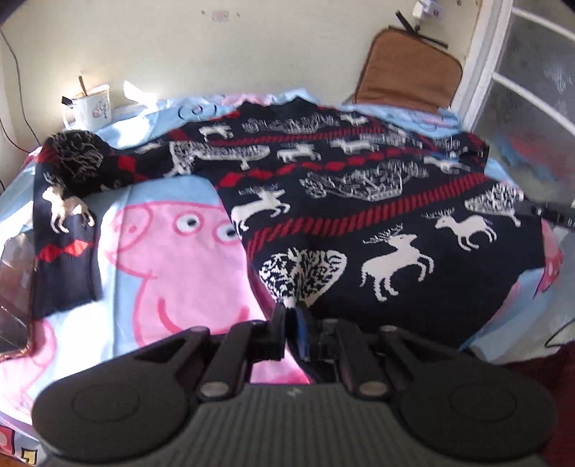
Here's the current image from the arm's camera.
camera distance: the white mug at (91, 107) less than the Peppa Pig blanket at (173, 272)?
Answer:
No
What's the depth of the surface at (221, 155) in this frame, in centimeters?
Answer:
Approximately 32.1 cm
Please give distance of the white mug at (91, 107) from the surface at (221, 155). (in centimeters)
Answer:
Approximately 34.7 cm
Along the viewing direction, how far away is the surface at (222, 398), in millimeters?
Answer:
Approximately 55 mm
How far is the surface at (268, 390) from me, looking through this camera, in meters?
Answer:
Approximately 0.058 m
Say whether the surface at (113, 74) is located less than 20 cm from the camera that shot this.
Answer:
No
